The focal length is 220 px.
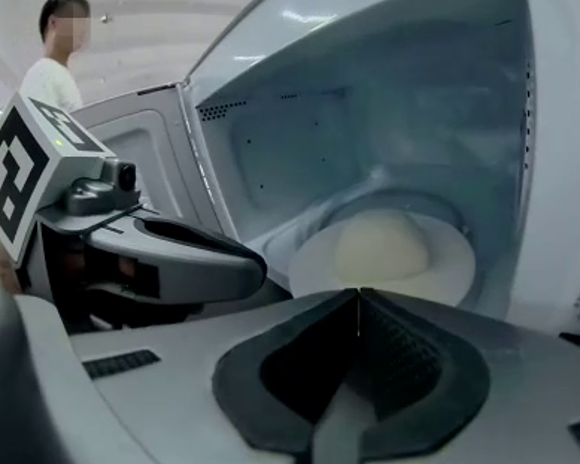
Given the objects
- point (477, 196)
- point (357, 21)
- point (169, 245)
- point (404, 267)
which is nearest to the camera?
point (357, 21)

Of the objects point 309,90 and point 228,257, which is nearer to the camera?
point 228,257

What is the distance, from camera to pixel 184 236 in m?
0.181

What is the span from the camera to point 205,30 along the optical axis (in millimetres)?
3712

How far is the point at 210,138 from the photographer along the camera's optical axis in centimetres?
25.4

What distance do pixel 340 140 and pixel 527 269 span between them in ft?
1.249

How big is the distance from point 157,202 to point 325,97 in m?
0.296

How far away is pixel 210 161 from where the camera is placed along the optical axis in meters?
0.263

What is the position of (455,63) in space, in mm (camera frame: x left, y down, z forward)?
(-202, -212, 178)

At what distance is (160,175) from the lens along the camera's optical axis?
24.9 centimetres

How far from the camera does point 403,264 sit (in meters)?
0.157

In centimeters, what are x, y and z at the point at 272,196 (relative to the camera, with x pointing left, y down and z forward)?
(2.7, -5.1, 33.0)

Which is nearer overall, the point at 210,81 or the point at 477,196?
the point at 210,81

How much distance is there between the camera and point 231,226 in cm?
30.7

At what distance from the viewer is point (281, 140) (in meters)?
0.321

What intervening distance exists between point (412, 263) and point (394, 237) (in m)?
0.024

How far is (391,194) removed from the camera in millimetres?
300

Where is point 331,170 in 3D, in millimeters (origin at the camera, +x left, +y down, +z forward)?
(-73, -110, 391)

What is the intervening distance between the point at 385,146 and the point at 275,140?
206 millimetres

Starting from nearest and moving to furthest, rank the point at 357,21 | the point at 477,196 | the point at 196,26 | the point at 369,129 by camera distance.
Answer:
the point at 357,21
the point at 477,196
the point at 369,129
the point at 196,26

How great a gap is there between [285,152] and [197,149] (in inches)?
5.17

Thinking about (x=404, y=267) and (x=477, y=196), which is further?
(x=477, y=196)

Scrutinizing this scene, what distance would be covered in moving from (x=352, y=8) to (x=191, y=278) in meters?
0.154
